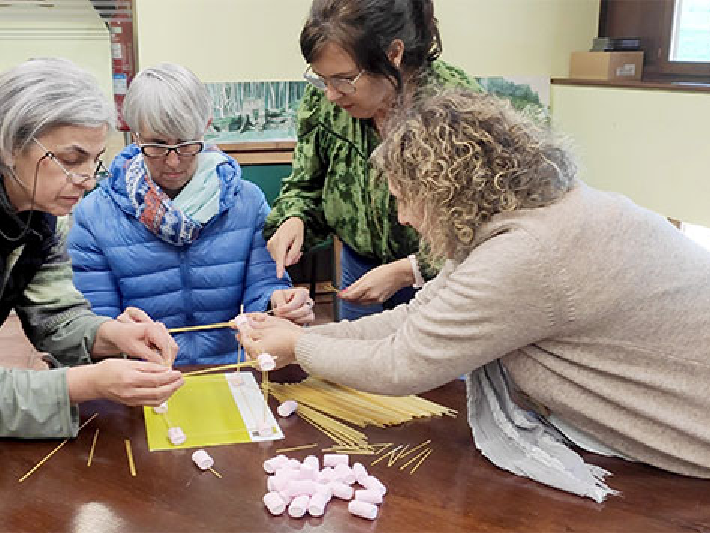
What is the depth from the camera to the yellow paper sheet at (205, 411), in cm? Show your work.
Edge pixels: (144, 425), (273, 413)
Physical size parallel to the image plane ≈ 27.0 cm
Apparent size = √((273 - 144)² + (425 - 413)²) = 130 px
Focal length ≈ 780 px
Distance from the camera = focal length · physical size / apparent size = 780 · 27.0 / 130 = 162.0 cm
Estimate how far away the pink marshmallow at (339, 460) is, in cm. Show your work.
Edge pixels: (322, 463), (353, 463)
Physical size parallel to the image plane ≈ 5.8 cm
Apparent size = 353 - 322 = 31 px
Distance from the camera = focal length · physical size / apparent size = 780 · 5.8 / 31 = 145.9 cm
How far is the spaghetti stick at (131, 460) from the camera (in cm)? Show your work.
Edge pixels: (126, 439), (134, 477)
Physical size parallel to the image plane ≈ 7.1 cm
Apparent size = √((134 - 126)² + (477 - 439)²) = 39 px
Distance from the camera = focal length · physical size / apparent size = 780 · 7.1 / 39 = 142.0 cm
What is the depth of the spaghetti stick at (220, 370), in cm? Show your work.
Edge pixels: (184, 372), (257, 364)
Physical size parallel to the image plane ≈ 17.5 cm
Apparent size = √((257 - 184)² + (372 - 364)²) = 73 px
Distance from the camera = focal length · physical size / apparent size = 780 · 17.5 / 73 = 187.0 cm
